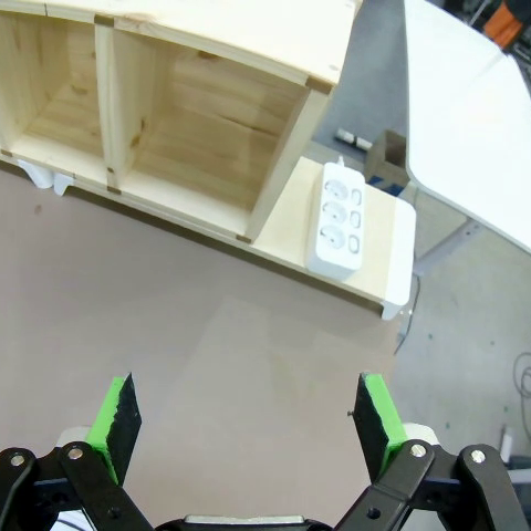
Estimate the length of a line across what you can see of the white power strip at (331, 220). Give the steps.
Physical size ≈ 7.6 cm
Endpoints: (311, 219), (363, 223)
Size in pixels = √((363 - 311)² + (223 - 219)²) = 52 px
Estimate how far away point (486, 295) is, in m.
1.821
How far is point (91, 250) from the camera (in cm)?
54.7
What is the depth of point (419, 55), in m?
1.012
